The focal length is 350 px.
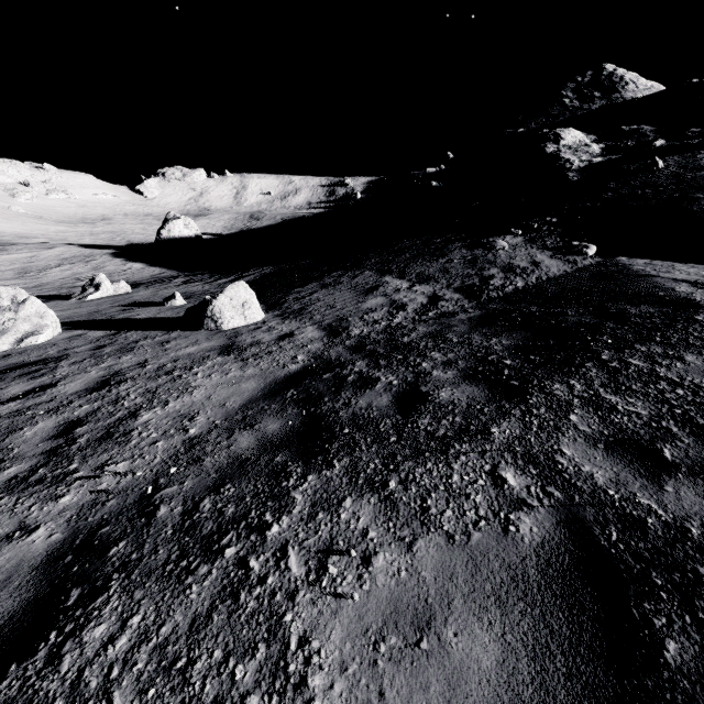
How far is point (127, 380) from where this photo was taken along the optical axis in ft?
18.6

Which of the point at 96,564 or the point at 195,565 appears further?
the point at 96,564

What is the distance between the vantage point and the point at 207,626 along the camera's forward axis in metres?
1.88

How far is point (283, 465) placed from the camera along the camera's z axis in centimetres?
314

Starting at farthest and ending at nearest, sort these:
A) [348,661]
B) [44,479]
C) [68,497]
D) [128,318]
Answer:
[128,318] → [44,479] → [68,497] → [348,661]

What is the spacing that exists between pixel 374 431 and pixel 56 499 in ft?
9.51

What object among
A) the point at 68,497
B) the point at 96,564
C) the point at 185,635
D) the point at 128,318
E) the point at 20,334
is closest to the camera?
the point at 185,635

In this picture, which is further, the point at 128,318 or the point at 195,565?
the point at 128,318

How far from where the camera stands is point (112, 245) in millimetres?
39844

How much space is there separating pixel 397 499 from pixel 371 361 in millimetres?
3015

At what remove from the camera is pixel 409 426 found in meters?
3.43

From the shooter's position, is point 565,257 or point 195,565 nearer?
point 195,565

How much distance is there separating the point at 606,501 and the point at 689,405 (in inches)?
63.7

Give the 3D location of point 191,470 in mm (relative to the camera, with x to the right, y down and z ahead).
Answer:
(-1506, 1113, 3312)

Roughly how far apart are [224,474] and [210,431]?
39.2 inches

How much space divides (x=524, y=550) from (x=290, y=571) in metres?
1.39

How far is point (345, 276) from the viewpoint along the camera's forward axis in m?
12.9

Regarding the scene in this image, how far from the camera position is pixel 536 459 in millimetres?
2748

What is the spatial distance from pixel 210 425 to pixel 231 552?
2097 millimetres

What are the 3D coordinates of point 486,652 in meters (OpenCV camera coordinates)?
(0.63, 1.40, 1.64)

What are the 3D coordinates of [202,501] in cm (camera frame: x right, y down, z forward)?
(-121, 121, 285)

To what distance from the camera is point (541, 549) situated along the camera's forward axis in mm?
2070

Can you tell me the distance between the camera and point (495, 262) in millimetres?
11242
